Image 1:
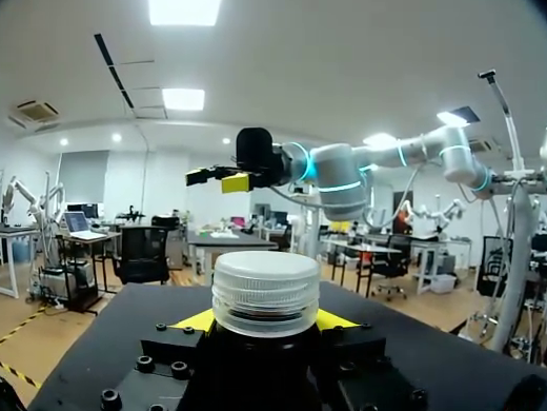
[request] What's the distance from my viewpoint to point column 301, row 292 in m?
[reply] ~0.07 meters
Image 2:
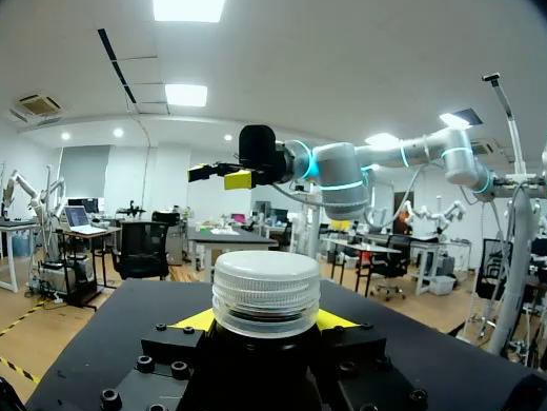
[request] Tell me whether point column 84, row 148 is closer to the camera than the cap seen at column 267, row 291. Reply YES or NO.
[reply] NO
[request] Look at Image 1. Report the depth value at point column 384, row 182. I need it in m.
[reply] ~4.79 meters
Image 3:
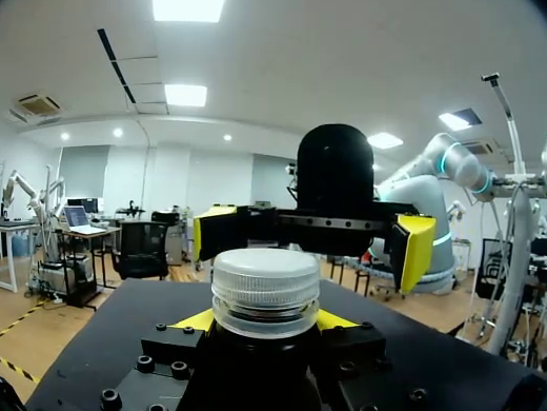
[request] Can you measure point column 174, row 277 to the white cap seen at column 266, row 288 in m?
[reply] ~2.92 meters
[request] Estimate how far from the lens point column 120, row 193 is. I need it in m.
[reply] ~3.15 meters
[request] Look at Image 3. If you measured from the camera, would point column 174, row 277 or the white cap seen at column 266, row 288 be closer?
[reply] The white cap seen at column 266, row 288
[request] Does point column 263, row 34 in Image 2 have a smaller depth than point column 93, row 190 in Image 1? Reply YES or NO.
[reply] YES
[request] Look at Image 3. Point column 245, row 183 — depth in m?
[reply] ~4.04 meters
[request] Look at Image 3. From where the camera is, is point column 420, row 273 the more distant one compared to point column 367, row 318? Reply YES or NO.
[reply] NO
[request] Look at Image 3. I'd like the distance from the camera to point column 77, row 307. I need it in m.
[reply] ~1.22 meters
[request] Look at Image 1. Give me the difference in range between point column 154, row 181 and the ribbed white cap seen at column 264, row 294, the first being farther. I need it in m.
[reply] ~3.35 meters
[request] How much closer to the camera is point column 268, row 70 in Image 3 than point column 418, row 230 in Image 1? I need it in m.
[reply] 2.12 meters
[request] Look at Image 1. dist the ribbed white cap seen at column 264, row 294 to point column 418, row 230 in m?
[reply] ~4.98 meters
